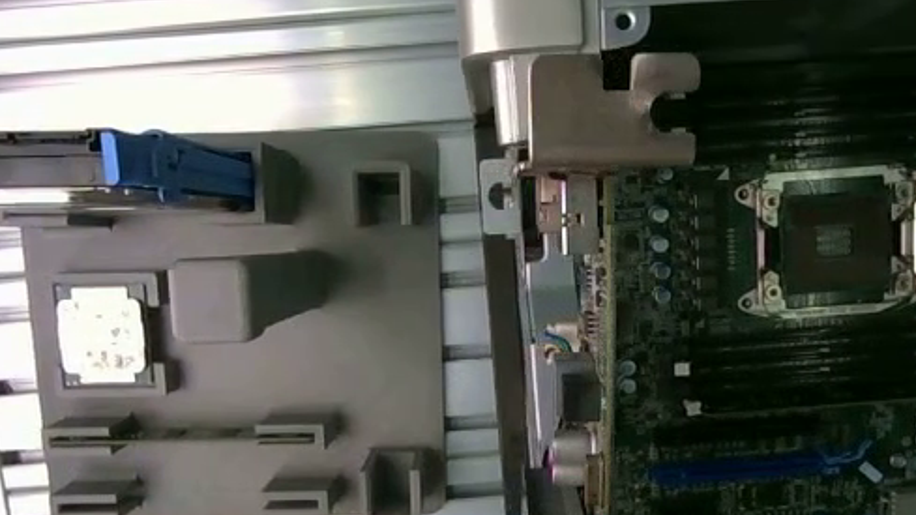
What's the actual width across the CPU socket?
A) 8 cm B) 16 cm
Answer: A
